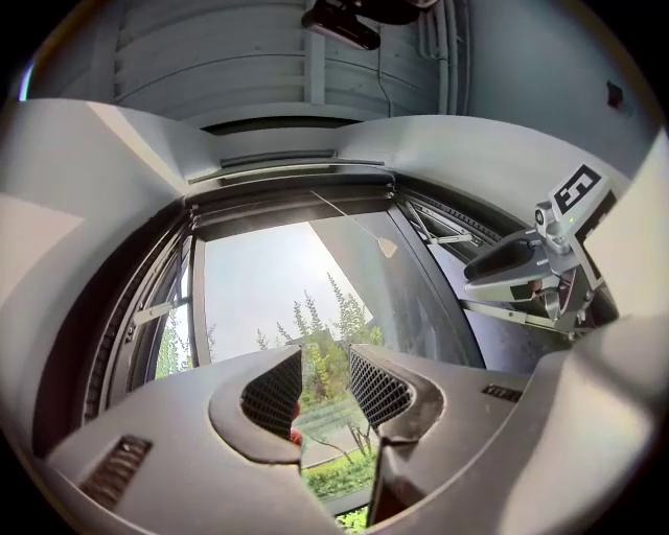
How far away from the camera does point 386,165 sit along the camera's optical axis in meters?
0.595

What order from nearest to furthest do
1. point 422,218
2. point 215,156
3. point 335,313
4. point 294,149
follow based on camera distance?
1. point 335,313
2. point 422,218
3. point 215,156
4. point 294,149

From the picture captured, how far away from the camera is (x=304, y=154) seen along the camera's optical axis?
2.894 feet

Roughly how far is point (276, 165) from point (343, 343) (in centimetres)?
56.2

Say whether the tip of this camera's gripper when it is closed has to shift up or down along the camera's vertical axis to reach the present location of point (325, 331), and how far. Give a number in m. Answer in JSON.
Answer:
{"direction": "down", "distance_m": 0.090}

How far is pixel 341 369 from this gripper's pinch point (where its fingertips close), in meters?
0.257

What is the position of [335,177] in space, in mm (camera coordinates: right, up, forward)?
(7, 289, 456)

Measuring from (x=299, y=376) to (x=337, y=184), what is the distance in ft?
1.629

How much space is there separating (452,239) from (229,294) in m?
0.605

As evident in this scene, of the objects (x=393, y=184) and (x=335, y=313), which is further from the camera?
(x=393, y=184)

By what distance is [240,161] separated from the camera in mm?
756

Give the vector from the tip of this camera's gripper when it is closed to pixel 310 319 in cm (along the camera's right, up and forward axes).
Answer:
(-5.7, -6.3, 23.7)

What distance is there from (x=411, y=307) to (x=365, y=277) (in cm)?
15.8

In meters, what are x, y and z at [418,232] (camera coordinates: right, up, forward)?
(0.287, 0.121, 0.483)

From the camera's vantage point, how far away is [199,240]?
13.85 inches

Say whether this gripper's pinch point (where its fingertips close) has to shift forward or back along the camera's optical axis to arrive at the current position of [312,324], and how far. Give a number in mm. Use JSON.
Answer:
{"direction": "forward", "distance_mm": 233}

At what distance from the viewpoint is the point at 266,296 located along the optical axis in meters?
0.352

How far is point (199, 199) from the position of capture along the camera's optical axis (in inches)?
13.22

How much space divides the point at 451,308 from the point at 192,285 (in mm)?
692

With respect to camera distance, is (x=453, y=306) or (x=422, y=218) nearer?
(x=453, y=306)

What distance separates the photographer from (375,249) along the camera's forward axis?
1.572 ft

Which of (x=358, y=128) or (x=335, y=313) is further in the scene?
(x=358, y=128)

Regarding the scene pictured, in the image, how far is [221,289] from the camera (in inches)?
13.20

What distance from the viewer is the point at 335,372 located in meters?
0.302

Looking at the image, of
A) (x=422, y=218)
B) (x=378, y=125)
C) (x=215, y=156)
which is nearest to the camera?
(x=422, y=218)

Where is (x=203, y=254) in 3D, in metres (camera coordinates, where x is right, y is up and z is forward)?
(-0.351, 0.038, 0.357)

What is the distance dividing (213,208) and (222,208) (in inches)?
0.93
